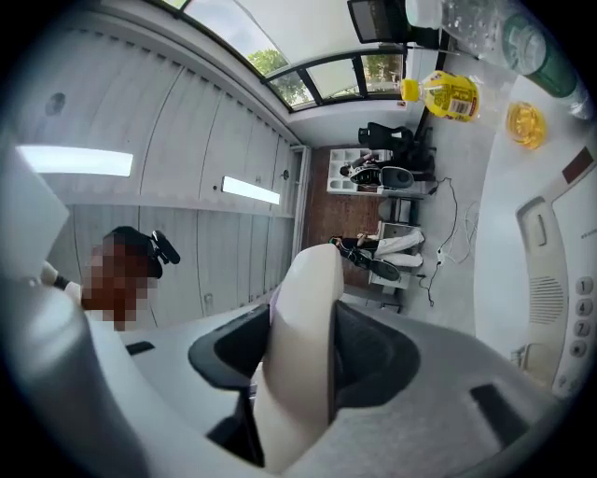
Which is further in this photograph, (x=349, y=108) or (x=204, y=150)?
(x=349, y=108)

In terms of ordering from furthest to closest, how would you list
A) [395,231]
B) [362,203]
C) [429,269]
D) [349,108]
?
[362,203] > [395,231] > [349,108] > [429,269]

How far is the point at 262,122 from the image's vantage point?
2323 mm

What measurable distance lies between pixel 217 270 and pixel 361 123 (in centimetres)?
376.7

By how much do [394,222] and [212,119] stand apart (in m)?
3.482

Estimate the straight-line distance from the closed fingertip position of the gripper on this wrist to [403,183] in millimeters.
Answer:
2294

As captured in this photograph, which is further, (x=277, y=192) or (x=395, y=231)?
(x=277, y=192)

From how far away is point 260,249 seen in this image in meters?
2.961

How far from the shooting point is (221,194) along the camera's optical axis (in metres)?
1.930

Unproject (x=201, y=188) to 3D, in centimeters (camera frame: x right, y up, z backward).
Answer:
(-134.4, 63.3, -162.5)

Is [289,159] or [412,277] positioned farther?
[289,159]

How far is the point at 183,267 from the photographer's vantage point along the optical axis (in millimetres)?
1546

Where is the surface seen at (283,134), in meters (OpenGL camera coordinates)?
(-0.394, 2.328, -2.860)

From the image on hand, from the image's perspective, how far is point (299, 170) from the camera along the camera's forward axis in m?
3.849

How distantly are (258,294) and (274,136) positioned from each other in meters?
3.624

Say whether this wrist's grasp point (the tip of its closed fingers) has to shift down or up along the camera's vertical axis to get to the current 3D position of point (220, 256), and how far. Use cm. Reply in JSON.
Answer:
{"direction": "down", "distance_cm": 29.7}

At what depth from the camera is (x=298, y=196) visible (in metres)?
3.348

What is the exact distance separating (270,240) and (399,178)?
9.113 ft

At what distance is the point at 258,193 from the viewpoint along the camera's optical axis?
2.143m

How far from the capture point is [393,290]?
2.727 metres

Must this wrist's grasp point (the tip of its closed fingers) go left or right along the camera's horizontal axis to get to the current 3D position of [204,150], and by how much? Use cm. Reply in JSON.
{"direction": "left", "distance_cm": 130.0}

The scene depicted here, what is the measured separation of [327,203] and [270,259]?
1962mm

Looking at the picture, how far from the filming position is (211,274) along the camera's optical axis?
1.954 m

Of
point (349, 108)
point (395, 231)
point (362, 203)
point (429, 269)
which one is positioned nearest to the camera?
point (429, 269)

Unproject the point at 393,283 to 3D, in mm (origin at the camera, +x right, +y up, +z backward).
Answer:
(1775, -928, -2312)

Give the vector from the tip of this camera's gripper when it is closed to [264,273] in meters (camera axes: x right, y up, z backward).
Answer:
(-0.831, -0.852, -3.081)

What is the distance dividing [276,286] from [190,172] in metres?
3.284
